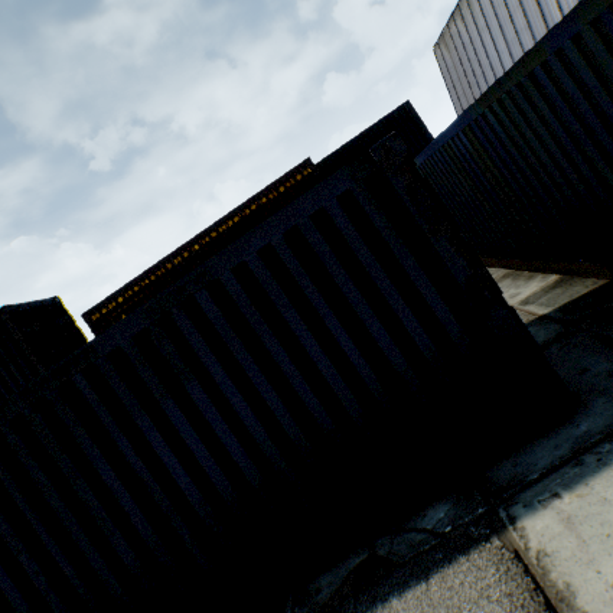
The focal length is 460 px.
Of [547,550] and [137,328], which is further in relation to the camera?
[137,328]

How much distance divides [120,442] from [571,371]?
4606 mm

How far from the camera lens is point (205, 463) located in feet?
15.0

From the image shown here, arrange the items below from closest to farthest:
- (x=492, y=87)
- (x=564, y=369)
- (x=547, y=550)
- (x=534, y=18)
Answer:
(x=547, y=550) < (x=564, y=369) < (x=492, y=87) < (x=534, y=18)

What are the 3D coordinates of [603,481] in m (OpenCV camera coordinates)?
(2.11, 1.22, 3.48)

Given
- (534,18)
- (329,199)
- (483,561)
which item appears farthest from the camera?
(534,18)

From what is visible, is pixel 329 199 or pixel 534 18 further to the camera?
pixel 534 18

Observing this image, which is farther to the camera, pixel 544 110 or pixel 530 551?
pixel 544 110

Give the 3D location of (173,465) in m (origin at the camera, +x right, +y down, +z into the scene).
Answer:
(-1.29, 1.50, 4.58)

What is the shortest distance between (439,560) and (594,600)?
1.19 meters

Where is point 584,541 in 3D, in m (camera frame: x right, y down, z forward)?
(1.78, 1.48, 3.16)

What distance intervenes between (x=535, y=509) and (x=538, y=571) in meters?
0.54

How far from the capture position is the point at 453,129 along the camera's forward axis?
24.9 feet

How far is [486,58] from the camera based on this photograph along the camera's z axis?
101 feet

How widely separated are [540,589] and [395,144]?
342 cm

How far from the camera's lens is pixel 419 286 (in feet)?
14.1

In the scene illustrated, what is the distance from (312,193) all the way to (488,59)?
3353cm

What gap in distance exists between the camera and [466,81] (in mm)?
35436

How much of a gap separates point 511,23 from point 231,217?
21.4 meters

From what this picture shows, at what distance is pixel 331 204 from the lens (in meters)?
4.22

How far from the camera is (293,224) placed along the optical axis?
4234mm

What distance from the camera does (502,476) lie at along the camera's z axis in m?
4.17

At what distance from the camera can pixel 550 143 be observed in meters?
5.48
